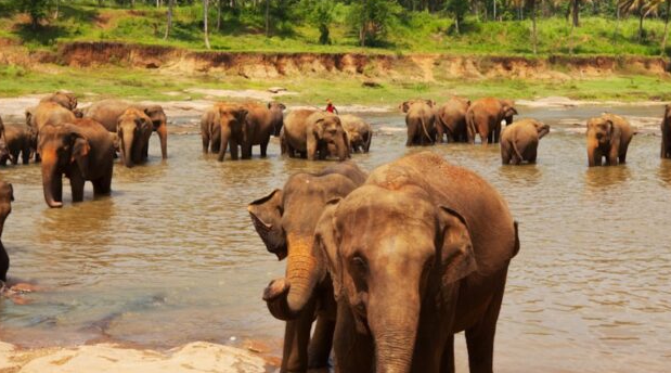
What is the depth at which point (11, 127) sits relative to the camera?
25.9 metres

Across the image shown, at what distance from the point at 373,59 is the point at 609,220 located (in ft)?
177

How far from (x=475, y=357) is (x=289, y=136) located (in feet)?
72.5

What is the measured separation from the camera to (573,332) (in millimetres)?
10113

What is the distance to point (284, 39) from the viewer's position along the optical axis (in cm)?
7642

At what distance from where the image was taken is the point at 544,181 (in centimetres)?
2367

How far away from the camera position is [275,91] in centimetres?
5928

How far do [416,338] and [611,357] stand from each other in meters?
4.43

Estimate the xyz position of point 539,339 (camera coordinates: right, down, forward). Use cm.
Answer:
(197, 148, 982)

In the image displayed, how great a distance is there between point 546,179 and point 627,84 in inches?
2106

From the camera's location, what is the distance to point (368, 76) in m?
68.9

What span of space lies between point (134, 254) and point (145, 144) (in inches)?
523

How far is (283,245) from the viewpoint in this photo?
23.5 feet

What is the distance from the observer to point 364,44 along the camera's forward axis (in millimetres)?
79221

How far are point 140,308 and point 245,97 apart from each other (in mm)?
44774

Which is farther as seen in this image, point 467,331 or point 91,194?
point 91,194

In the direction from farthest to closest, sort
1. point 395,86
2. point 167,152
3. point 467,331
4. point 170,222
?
1. point 395,86
2. point 167,152
3. point 170,222
4. point 467,331

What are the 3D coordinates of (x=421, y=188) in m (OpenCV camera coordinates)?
(0.46, 0.01, 5.46)

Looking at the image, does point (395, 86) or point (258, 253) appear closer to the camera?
point (258, 253)

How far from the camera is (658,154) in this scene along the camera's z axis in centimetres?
3055

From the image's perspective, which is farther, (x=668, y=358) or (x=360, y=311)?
(x=668, y=358)

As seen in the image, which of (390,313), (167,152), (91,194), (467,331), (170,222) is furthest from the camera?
(167,152)

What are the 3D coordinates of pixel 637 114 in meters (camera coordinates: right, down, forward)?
(16.29, -3.88, 54.34)
